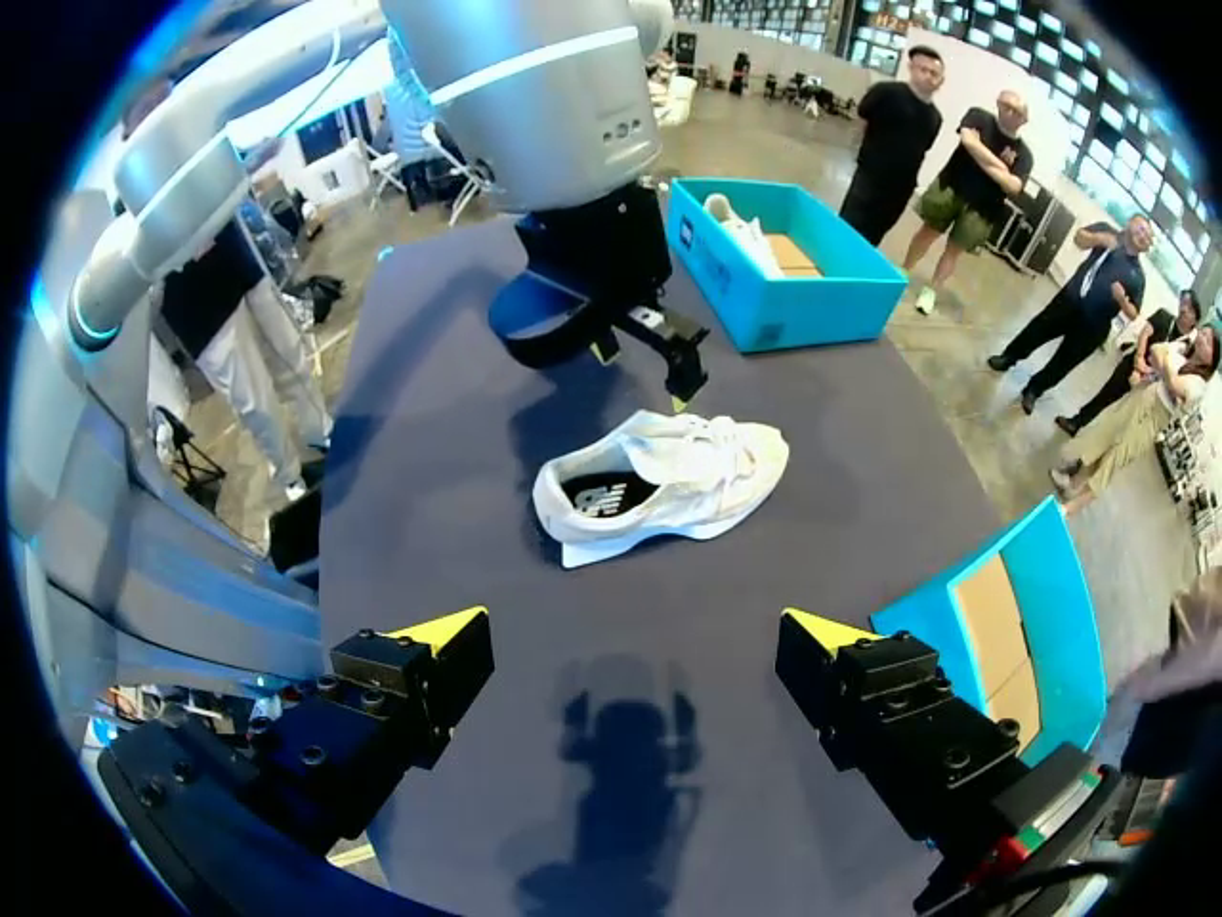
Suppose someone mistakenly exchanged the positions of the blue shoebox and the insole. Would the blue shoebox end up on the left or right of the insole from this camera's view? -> Left.
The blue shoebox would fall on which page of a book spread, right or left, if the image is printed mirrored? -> Left.
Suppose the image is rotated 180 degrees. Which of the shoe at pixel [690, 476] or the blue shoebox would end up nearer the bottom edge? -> The blue shoebox.
